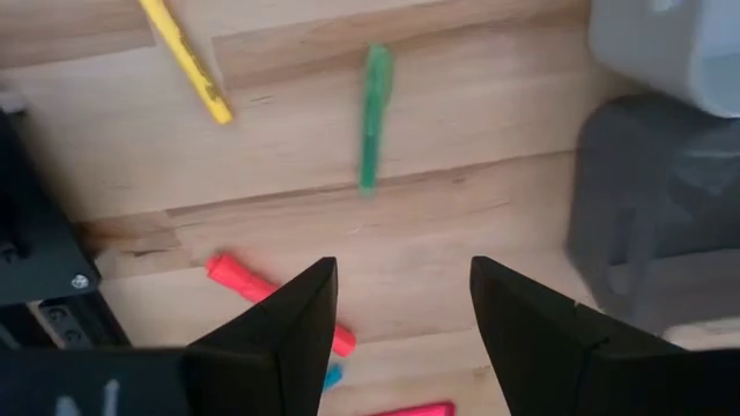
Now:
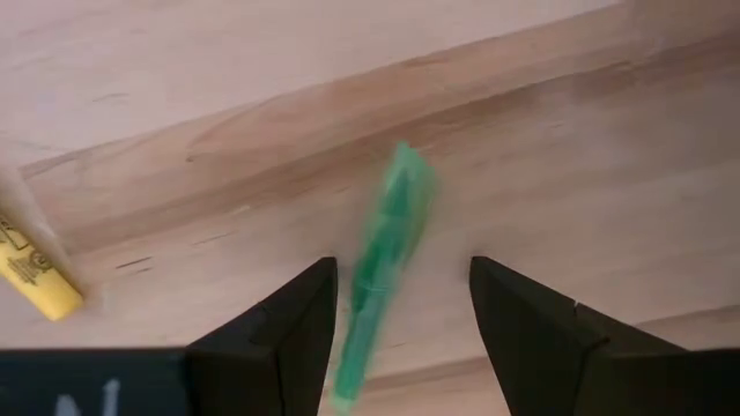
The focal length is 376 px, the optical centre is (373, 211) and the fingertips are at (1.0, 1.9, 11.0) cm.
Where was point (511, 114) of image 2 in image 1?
[463, 37]
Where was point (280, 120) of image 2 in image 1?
[356, 26]
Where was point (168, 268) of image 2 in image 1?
[280, 103]
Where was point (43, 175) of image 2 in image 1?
[224, 43]
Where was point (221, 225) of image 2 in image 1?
[313, 81]
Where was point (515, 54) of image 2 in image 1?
[468, 7]
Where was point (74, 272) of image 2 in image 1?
[229, 100]
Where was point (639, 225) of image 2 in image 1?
[521, 102]
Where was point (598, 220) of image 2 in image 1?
[501, 97]
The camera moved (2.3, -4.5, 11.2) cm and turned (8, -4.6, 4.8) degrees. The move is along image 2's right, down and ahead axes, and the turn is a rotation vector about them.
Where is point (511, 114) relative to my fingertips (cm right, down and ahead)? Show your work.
Same point in image 1: (463, 37)
Lens distortion: small, but there's too little parallax to triangulate reliably
Depth by eye ~ 9.7 cm
Right of the camera = (x - centre x) * depth / focal length = (511 - 373) * 9.7 / 376 = 3.6 cm
Down from the camera = (y - centre y) * depth / focal length = (114 - 211) * 9.7 / 376 = -2.5 cm
Offset = (right, down, depth) - fingertips = (3.6, -2.5, 9.7) - (1.0, 1.9, 11.0) = (2.6, -4.4, -1.3) cm
If I closed now, would that point be between the fingertips? no
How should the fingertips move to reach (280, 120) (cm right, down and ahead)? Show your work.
Same point in image 1: (356, 26)
Lens distortion: small
Without the rotation = (356, 26) rotated by (-8, 4.6, -4.8) degrees = (374, 88)
Disparity in x = 374 - 280 = 94 px
Pixels from centre = 374 - 373 = 1 px
Depth = (focal length * move right - pixels from centre * move ahead) / disparity = (376 * 2.3 - 1 * 11.2) / 94 = (864.8 - 11.2) / 94 = 853.6 / 94 = 9.1 cm
Right of the camera = (x - centre x) * depth / focal length = (280 - 373) * 9.1 / 376 = -2.3 cm
Down from the camera = (y - centre y) * depth / focal length = (120 - 211) * 9.1 / 376 = -2.2 cm
Offset = (right, down, depth) - fingertips = (-2.3, -2.2, 9.1) - (1.0, 1.9, 11.0) = (-3.3, -4.1, -1.9) cm
If I closed now, would that point be between the fingertips? no
